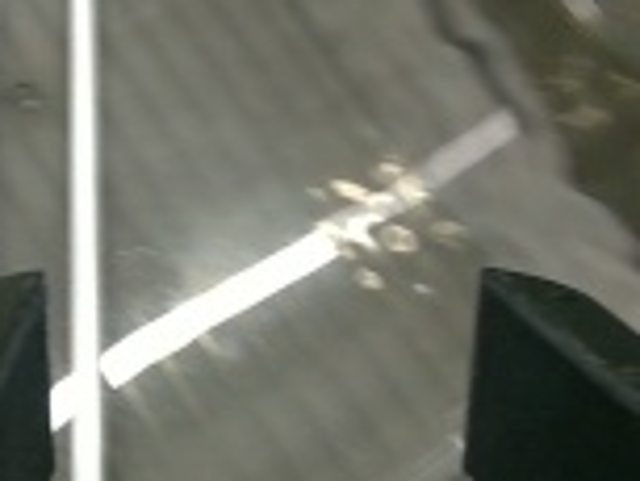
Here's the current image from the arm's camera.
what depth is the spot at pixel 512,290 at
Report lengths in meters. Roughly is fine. 0.10
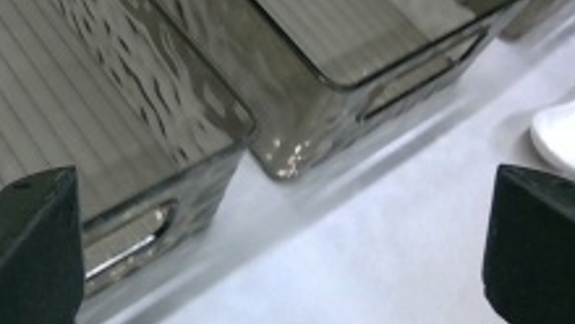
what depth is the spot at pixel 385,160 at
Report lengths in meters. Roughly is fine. 0.30
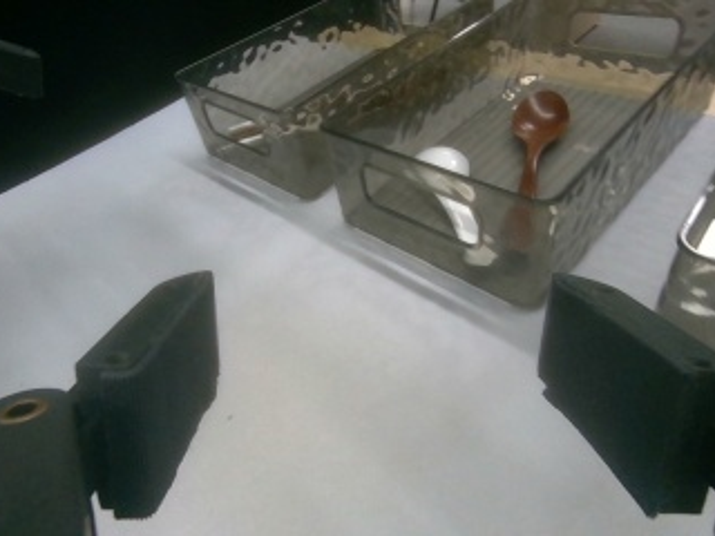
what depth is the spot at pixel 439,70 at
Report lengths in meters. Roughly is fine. 0.36
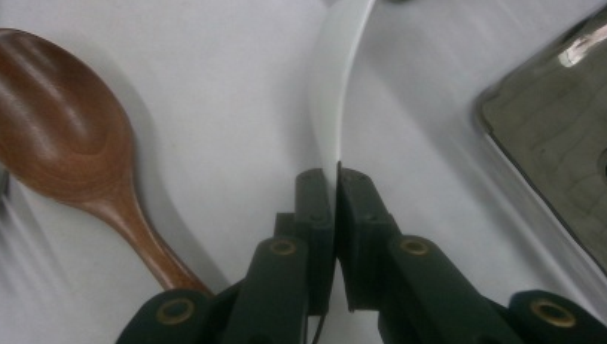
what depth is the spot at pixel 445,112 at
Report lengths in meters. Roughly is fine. 0.13
